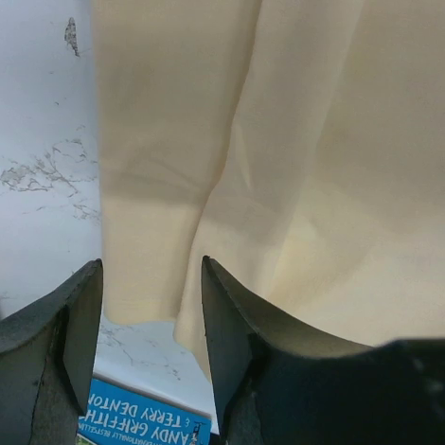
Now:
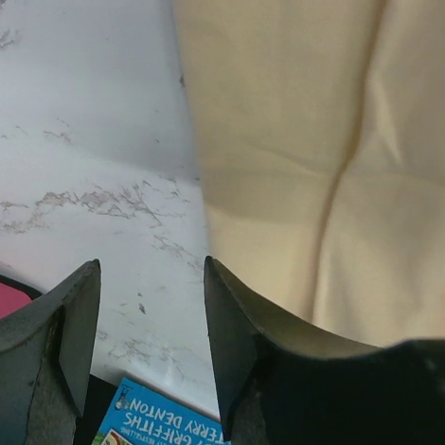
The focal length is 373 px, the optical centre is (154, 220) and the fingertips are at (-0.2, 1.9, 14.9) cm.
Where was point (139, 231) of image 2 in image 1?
[59, 203]
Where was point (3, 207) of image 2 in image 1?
out of view
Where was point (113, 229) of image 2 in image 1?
[35, 205]
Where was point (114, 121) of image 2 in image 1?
[15, 90]
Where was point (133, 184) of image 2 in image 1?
[45, 152]
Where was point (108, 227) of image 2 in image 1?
[31, 204]
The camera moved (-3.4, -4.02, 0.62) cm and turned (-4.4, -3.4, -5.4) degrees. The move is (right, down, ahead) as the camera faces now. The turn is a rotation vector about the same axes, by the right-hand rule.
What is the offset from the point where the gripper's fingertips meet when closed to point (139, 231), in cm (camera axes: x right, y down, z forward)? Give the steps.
Same point in image 1: (59, 203)
Lens distortion: small
Corrected for the turn = (59, 203) rotated by (4.4, 3.4, 5.4) degrees = (85, 167)
Shift in y = 167 - 231 = -64 px
Pixels from centre = 167 - 220 = -53 px
Depth = (focal length × move down - pixels from centre × move ahead) / shift = (373 × (-4.02) - (-53) × 0.62) / (-64) = (-1499.46 - (-32.86)) / (-64) = -1466.6 / (-64) = 22.9 cm
Right of the camera = (x - centre x) × depth / focal length = (139 - 154) × 22.9 / 373 = -0.9 cm
Down from the camera = (y - centre y) × depth / focal length = (231 - 220) × 22.9 / 373 = 0.7 cm
From the fingertips = (right, down, depth) - fingertips = (-0.9, 0.7, 22.9) - (-0.2, 1.9, 14.9) = (-0.7, -1.2, 8.0) cm
Between the fingers? no
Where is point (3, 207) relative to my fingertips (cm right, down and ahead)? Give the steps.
Same point in image 1: out of view, so can't triangulate
Depth ≈ 27.1 cm
Right of the camera = (x - centre x) × depth / focal length = (3 - 154) × 27.1 / 373 = -11.0 cm
Down from the camera = (y - centre y) × depth / focal length = (207 - 220) × 27.1 / 373 = -0.9 cm
From the fingertips = (right, down, depth) - fingertips = (-11.0, -0.9, 27.1) - (-0.2, 1.9, 14.9) = (-10.8, -2.8, 12.2) cm
Between the fingers? no
